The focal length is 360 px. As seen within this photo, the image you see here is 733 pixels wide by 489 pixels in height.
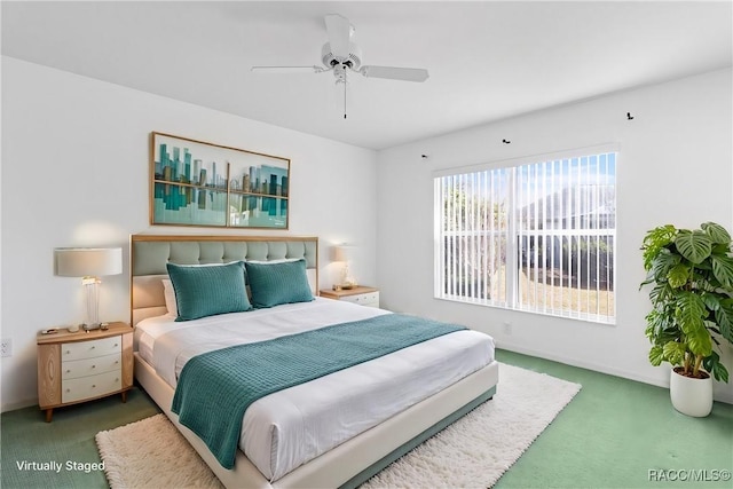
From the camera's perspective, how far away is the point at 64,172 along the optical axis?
2.91m

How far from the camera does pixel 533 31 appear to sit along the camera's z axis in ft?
7.64

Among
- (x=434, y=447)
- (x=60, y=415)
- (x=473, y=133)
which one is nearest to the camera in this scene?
(x=434, y=447)

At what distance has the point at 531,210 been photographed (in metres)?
3.99

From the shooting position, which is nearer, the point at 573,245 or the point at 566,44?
the point at 566,44

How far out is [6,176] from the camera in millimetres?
2658

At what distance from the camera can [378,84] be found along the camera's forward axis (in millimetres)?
3152

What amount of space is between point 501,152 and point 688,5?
7.10 feet

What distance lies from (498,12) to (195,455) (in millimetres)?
3208

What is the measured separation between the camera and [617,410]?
2.73m

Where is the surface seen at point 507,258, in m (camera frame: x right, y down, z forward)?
(1.66, 0.16, 4.18)

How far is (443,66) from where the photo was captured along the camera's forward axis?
2.82m

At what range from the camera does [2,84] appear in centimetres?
265

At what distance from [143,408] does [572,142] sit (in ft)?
14.9

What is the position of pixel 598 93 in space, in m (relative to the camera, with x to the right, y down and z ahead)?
(2.17, -1.41, 3.33)

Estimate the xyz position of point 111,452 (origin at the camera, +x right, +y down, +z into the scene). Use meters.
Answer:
(-1.53, 1.25, 2.14)

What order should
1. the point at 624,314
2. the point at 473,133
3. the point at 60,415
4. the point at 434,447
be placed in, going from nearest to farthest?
the point at 434,447, the point at 60,415, the point at 624,314, the point at 473,133

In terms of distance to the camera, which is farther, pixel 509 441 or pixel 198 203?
pixel 198 203

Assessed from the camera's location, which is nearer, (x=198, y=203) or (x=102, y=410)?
(x=102, y=410)

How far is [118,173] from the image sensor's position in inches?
125

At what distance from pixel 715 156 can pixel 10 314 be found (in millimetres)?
5650

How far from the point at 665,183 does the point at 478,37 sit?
7.19 feet

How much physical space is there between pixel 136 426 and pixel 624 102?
4821 mm
